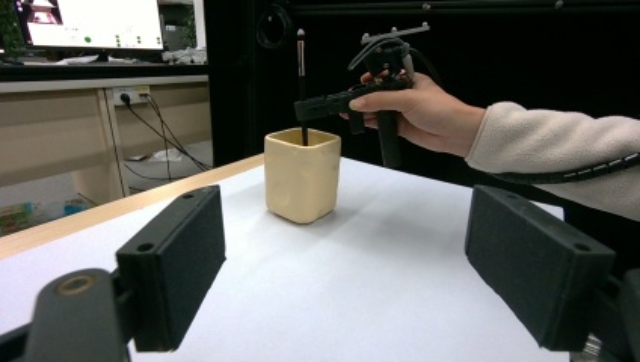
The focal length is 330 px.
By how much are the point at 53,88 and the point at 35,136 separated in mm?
228

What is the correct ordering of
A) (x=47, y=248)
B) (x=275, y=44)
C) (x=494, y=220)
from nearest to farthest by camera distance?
(x=494, y=220)
(x=47, y=248)
(x=275, y=44)

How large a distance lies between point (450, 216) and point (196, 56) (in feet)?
6.101

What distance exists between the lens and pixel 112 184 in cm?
164.0

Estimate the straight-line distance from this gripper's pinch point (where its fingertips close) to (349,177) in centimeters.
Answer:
50.5

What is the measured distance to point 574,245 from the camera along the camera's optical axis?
0.066 metres

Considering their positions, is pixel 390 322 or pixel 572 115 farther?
pixel 572 115

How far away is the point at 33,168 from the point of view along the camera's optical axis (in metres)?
1.325

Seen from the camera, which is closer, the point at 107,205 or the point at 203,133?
the point at 107,205

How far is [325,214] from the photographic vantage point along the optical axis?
1.539ft

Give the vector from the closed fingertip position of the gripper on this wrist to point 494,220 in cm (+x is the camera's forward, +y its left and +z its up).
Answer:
(-2.5, -3.8, -0.3)

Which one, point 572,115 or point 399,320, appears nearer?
point 399,320

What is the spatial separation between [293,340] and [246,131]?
4.649ft

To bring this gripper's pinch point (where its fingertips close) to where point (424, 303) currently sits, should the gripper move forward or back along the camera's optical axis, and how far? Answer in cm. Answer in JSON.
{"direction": "forward", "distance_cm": 20.1}

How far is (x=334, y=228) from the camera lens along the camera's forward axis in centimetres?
43.7

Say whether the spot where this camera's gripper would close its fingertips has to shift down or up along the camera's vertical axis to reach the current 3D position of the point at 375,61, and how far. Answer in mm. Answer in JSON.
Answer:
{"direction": "up", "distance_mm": 144}

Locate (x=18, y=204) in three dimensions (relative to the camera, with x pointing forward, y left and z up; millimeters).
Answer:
(1646, 1524, -117)

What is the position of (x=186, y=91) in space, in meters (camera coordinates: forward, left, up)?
(1.745, 0.713, 0.482)

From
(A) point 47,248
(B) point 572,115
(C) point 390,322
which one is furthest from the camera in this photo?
(A) point 47,248

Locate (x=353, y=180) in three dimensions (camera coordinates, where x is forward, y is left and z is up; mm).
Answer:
(601, -62, 2)

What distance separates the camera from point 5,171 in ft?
4.119

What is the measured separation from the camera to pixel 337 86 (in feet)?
4.315

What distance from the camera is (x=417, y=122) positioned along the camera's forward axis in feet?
1.211

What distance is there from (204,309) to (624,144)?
1.348 feet

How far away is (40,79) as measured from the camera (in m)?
0.959

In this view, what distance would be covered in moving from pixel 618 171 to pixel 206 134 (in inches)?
74.57

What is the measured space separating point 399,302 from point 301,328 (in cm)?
10.0
